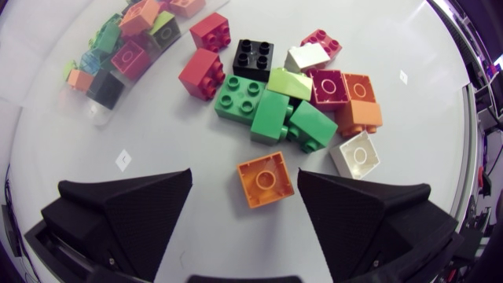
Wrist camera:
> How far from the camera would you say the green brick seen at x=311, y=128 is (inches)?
4.4 in
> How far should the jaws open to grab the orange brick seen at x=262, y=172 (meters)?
0.032 m
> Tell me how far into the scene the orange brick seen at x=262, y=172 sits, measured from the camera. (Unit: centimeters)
11.7 cm
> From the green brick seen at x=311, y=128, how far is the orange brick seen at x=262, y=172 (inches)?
1.7 in
